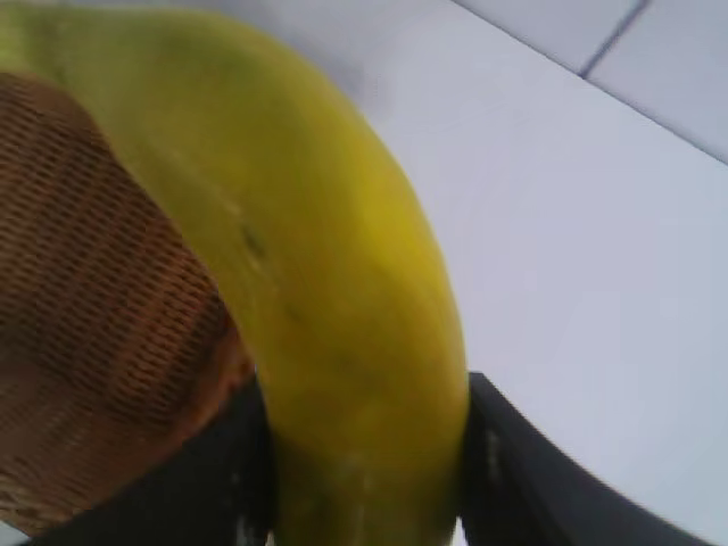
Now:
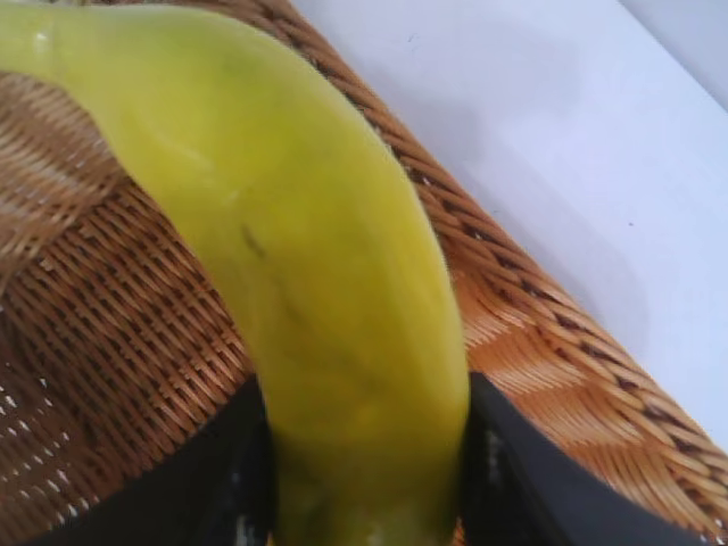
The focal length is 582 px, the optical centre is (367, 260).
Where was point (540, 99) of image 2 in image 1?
out of view
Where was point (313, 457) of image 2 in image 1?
moved
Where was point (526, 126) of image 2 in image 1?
out of view
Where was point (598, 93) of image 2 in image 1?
out of view
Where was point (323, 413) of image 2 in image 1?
moved
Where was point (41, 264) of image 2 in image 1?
out of view
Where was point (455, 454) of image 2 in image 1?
on the gripper
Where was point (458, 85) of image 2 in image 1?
out of view
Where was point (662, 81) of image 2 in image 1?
out of view
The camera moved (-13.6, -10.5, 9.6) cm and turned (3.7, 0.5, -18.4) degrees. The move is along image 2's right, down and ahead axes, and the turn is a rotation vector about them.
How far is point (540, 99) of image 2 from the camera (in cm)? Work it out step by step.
In image 1: out of view, so can't triangulate
Depth by eye ≈ 26.1 cm
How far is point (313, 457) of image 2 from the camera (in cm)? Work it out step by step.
In image 1: it moved, so can't triangulate
Depth by eye ≈ 8.4 cm
